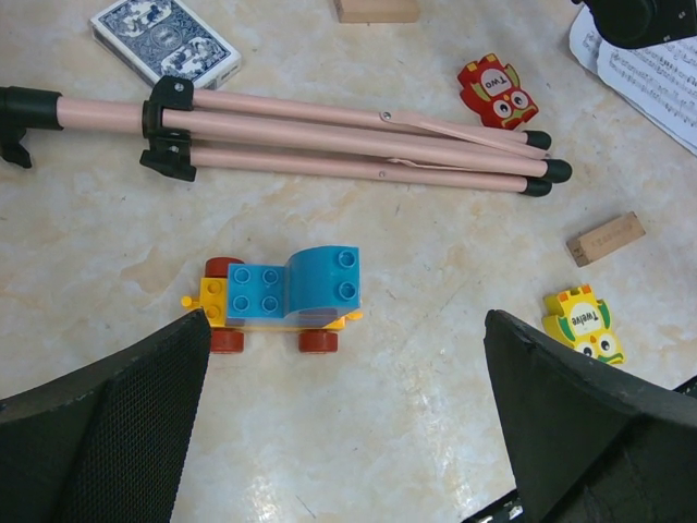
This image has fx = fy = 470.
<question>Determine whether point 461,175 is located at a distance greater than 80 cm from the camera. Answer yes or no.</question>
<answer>No.</answer>
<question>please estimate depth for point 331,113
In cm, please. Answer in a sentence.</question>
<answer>Point 331,113 sits 35.6 cm from the camera.</answer>
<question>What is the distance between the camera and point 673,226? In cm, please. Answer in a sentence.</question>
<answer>The range from the camera to point 673,226 is 45.8 cm.</answer>
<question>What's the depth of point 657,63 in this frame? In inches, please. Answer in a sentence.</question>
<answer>The z-distance from the camera to point 657,63 is 20.2 in.</answer>
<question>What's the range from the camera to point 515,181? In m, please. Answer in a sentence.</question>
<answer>Measured from the camera, point 515,181 is 0.399 m away.</answer>
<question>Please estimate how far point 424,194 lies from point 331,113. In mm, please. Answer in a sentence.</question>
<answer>distance from point 424,194 to point 331,113 is roughly 101 mm</answer>
